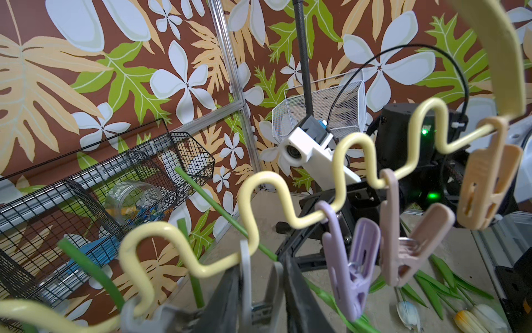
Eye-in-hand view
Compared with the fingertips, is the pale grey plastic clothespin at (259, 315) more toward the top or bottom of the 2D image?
The pale grey plastic clothespin at (259, 315) is nearer the bottom of the 2D image than the fingertips.
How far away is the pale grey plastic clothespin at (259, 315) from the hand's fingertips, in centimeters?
2.0 centimeters away.
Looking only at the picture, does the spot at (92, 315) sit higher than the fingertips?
No.
